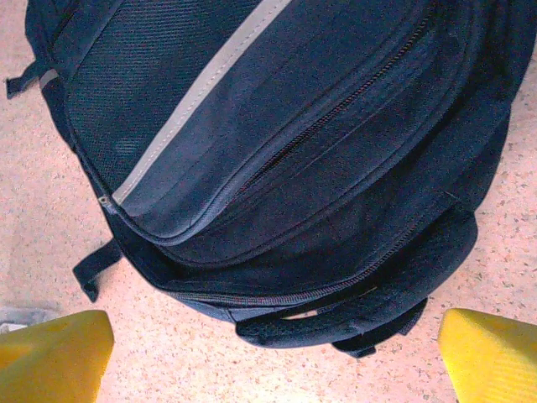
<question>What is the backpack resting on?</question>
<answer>A speckled, light-coloured floor</answer>
<question>How far left/right must the TCP travel to sit in line with the padded carry handle at (336, 323) (centimetres)? Tell me briefly.</question>
<answer>3.5 cm right.</answer>
<question>Forward gap along the tool axis between gripper tips and the padded carry handle at (336, 323) (centimetres)? Tell me briefly.</question>
<answer>Roughly 6.4 cm.</answer>
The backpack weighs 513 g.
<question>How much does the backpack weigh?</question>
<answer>The backpack weighs 513 g.</answer>
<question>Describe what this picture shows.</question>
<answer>A dark backpack with a light grey stripe and black zips lies on a speckled pinkish floor, with yellow gripper fingers at the bottom corners of the view.</answer>
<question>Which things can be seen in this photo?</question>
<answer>A dark backpack, a speckled floor, two yellow gripper fingers and part of a pale object at the left edge.</answer>
